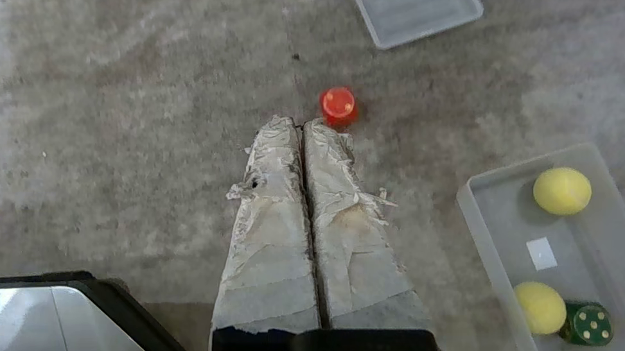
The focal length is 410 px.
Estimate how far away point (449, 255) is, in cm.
59.7
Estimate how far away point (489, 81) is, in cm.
64.7
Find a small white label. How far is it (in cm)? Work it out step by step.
Pixel: (539, 248)
Edge pixels: (535, 239), (547, 268)
Size in pixels = sqrt((547 - 535)^2 + (268 - 239)^2) = 31 px
True size ≈ 4.2 cm
Distance = focal length * true size / size in pixels = 410 * 4.2 / 31 = 55.5 cm
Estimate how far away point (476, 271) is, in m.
0.59
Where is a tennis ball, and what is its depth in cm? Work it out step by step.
Pixel: (562, 190)
Edge pixels: (562, 167), (562, 215)
Size in pixels = 215 - 167 = 48 px
True size ≈ 6.5 cm
Distance = focal length * true size / size in pixels = 410 * 6.5 / 48 = 55.5 cm
